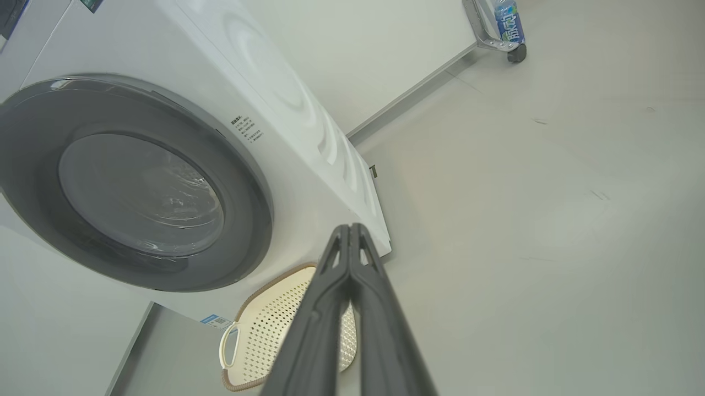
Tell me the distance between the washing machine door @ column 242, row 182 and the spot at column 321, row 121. 0.305 m
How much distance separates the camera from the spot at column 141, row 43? 0.344 m
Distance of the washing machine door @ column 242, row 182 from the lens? 0.448 m
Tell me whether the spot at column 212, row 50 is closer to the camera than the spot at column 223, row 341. Yes
